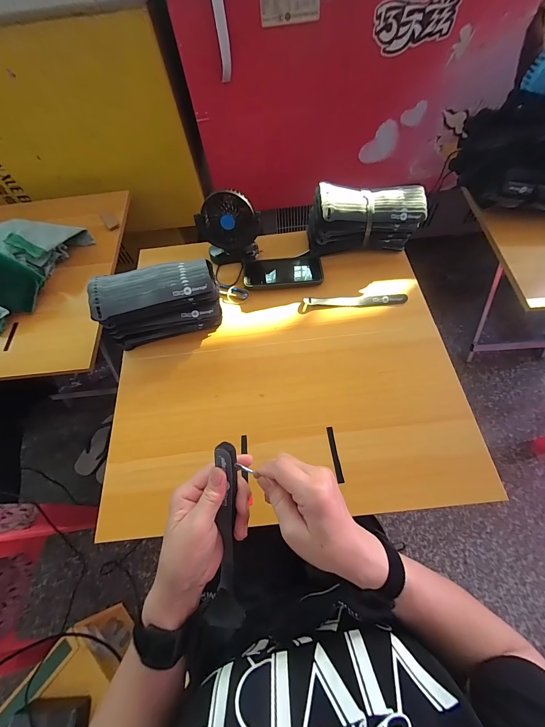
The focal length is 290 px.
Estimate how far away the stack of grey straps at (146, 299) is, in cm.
53.4
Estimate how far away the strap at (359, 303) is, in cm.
57.5
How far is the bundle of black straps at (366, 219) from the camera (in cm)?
60.1
